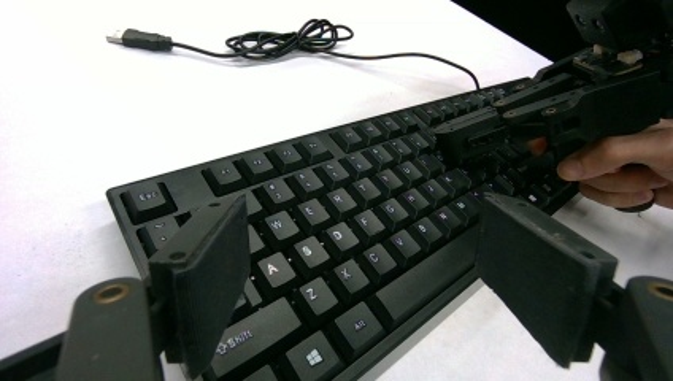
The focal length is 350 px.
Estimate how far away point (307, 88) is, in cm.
29.5
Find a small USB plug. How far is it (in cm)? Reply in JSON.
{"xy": [129, 37], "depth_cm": 26.5}
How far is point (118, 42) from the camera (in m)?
0.267
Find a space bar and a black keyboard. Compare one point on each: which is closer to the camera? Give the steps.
Space bar: pixel (407, 294), depth ≈ 16.3 cm
Black keyboard: pixel (362, 205), depth ≈ 19.3 cm
Comparison: 16.3 < 19.3
Closer: space bar
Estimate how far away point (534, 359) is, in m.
0.177
